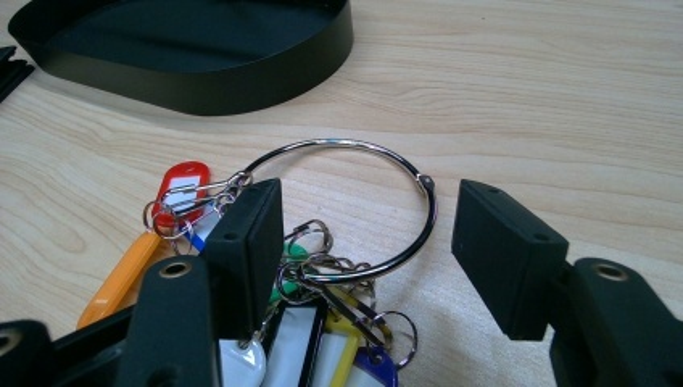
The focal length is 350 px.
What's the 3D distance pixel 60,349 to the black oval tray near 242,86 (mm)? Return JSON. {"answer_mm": 158}
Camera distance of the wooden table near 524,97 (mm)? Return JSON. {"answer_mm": 186}
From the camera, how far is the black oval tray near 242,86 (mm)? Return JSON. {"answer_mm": 193}
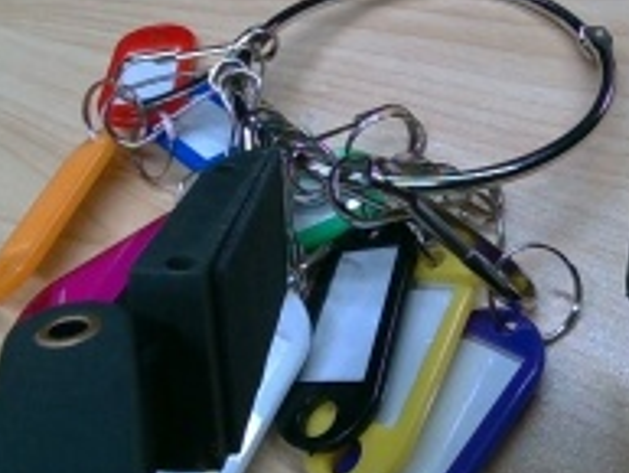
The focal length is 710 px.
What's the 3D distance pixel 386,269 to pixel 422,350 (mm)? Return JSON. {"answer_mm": 18}
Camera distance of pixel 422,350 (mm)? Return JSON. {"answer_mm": 121}
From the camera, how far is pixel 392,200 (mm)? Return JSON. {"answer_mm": 126}
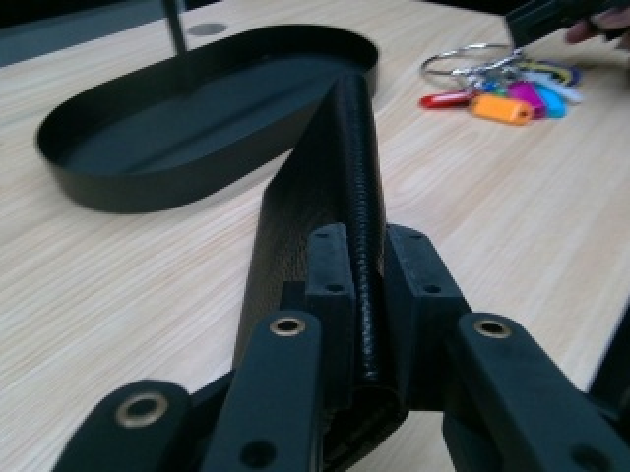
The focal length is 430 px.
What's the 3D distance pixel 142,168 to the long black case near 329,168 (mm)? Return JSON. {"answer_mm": 197}
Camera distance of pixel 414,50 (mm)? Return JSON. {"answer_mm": 459}
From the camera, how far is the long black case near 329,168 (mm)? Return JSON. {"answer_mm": 168}
